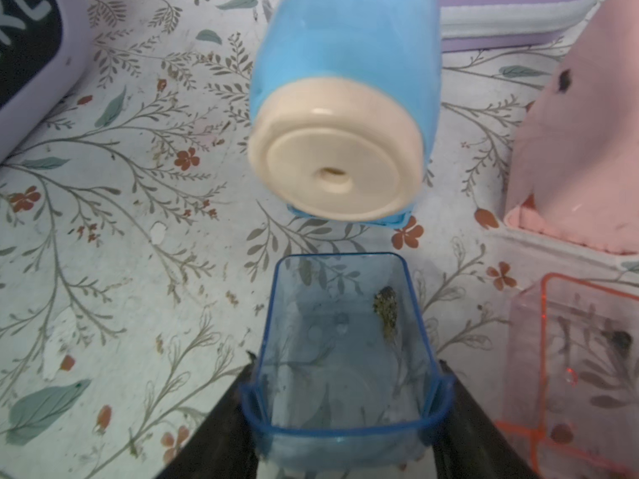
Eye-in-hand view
The forward offset of the pink tray at pixel (615, 368) from the gripper's fingertips along the gripper's pointing direction is 14 mm.
From the current fingertip position, the blue sharpener at pixel (341, 101) is reached by moving 2 mm to the left, 82 mm up and 5 mm forward.
For the jaws to reach the purple case at pixel (514, 18), they need to travel 94 mm to the right, 113 mm up and 129 mm forward.
Seen from the wrist camera, the pink sharpener at pixel (627, 127) is offset from the fingertips by 68 mm to the right.
Centering the tool tip on the pink tray at pixel (615, 368) calls for a sideways translation of 106 mm to the right.
The approach-axis offset between the TCP and the pink sharpener at pixel (627, 127) is 9 mm.
